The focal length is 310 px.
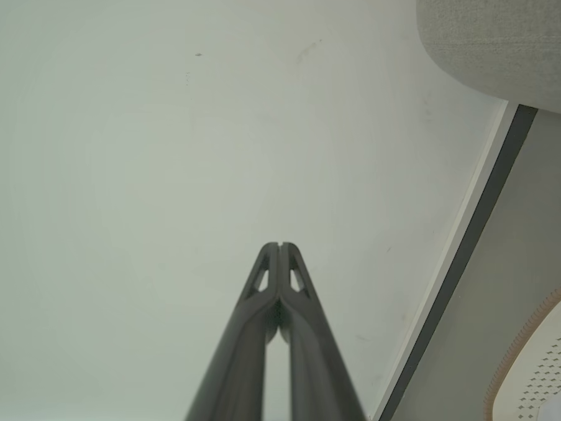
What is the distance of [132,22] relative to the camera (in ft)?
1.49

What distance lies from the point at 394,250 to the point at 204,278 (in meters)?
0.43

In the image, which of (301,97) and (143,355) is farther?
(143,355)

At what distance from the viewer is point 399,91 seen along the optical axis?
520 mm

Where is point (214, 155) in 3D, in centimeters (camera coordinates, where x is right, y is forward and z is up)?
(-11.8, 54.7, 9.7)

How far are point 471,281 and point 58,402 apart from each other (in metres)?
1.16

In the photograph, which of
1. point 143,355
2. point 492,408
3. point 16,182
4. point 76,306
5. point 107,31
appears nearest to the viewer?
point 492,408

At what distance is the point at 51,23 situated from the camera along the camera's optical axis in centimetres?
44.7

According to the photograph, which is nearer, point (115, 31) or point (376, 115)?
point (115, 31)

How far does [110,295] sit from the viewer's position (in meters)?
0.67

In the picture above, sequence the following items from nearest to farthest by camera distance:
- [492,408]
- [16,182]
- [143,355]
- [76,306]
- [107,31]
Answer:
[492,408]
[107,31]
[16,182]
[76,306]
[143,355]

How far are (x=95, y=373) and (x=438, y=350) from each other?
2.993ft

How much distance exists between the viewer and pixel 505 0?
21.3 centimetres

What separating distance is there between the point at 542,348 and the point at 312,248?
0.41 metres

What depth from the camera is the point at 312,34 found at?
47.6 cm

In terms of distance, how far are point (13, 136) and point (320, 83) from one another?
524 millimetres

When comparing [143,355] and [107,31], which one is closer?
[107,31]

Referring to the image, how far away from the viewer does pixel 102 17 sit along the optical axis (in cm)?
44.9

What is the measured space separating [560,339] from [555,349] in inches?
0.74

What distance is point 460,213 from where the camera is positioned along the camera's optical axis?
630mm

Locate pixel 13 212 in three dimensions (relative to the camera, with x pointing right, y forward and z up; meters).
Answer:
(-0.511, 0.566, -0.004)

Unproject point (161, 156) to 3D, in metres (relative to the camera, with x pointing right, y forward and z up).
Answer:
(-0.211, 0.543, 0.095)

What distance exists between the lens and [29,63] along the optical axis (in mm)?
466
